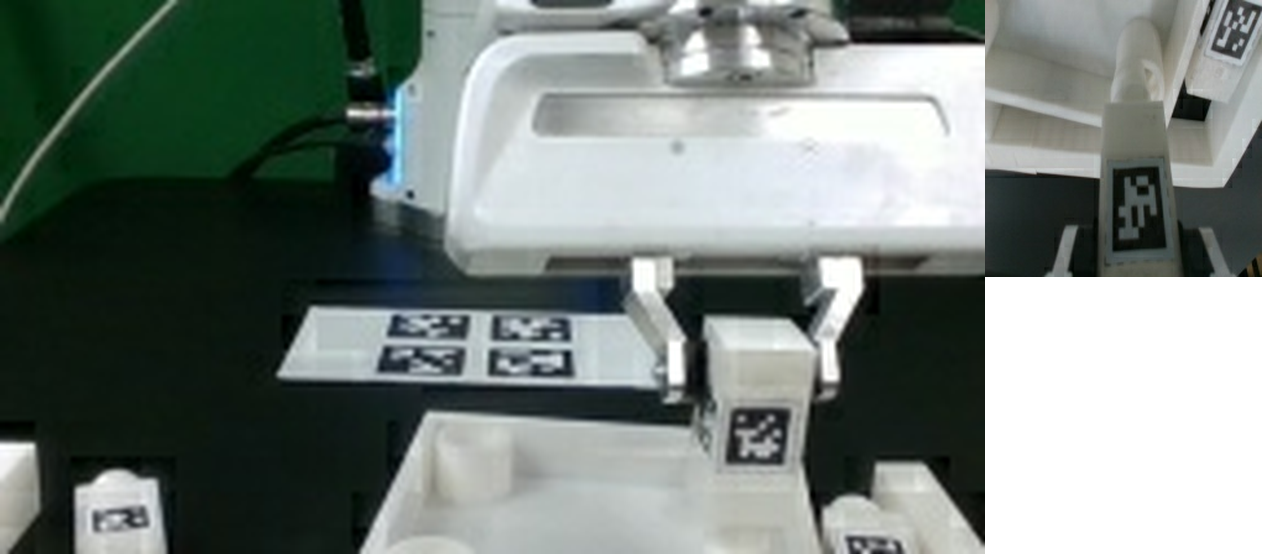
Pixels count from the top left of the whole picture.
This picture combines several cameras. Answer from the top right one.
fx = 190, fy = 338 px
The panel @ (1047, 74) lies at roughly 5.8 inches from the camera.
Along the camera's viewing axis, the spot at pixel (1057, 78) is 5.8 inches out.
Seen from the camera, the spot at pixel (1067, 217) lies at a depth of 10.8 inches.
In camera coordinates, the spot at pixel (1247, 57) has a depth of 4.7 inches.
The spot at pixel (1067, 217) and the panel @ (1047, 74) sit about 6.2 inches from each other.
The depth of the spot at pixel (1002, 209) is 10.5 inches.
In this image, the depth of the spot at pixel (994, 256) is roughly 13.6 inches.
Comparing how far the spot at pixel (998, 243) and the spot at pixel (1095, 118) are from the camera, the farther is the spot at pixel (998, 243).
